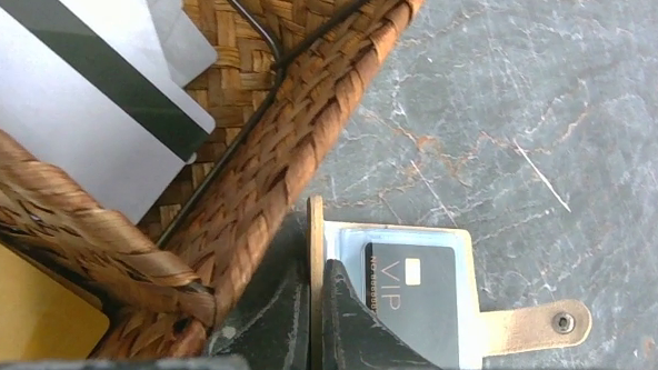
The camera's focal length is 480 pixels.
The gap between the jaw tips and the sleeved dark VIP card is about 73mm.
